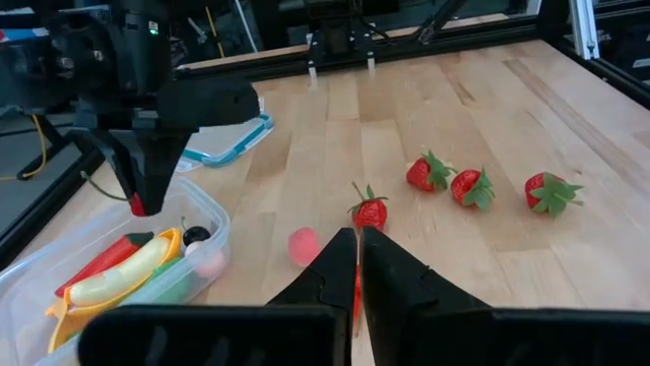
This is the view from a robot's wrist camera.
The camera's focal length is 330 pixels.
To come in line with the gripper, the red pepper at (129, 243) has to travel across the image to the right.
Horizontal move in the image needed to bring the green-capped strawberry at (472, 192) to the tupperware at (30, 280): left.
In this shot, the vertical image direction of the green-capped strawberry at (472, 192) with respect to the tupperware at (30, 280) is up.
